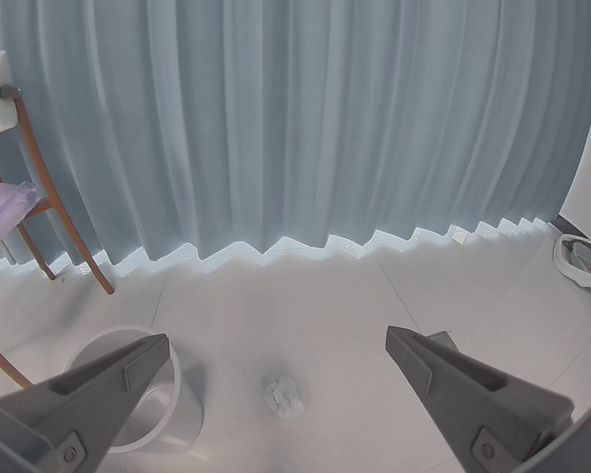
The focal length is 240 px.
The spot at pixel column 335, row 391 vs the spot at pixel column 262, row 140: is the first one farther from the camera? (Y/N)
N
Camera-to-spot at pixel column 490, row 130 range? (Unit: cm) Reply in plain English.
That's 68.1 cm.
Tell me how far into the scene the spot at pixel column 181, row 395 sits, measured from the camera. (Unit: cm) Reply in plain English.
Estimated at 30.8 cm.
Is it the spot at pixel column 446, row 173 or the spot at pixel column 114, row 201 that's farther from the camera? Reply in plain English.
Farther: the spot at pixel column 446, row 173
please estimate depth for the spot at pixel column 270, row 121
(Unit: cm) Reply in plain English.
Depth: 60.4 cm.
